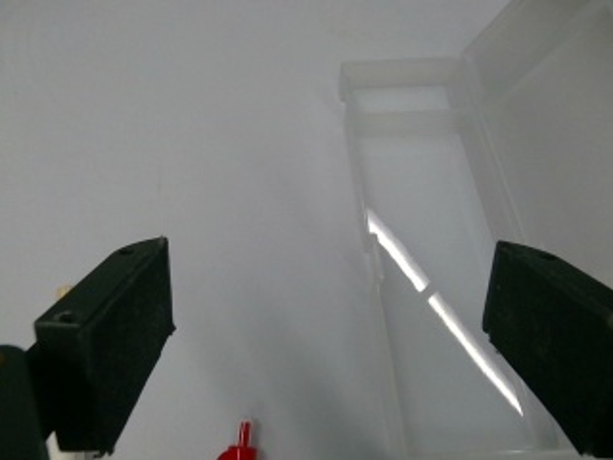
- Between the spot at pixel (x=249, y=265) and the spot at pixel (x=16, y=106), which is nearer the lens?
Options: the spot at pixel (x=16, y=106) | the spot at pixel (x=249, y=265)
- the spot at pixel (x=249, y=265)
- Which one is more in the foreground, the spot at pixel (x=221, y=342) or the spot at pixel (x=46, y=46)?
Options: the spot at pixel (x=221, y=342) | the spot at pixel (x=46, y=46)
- the spot at pixel (x=221, y=342)
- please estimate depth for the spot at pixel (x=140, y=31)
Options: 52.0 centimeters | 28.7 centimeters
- 28.7 centimeters
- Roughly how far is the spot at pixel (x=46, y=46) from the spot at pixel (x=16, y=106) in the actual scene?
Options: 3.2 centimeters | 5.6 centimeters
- 5.6 centimeters
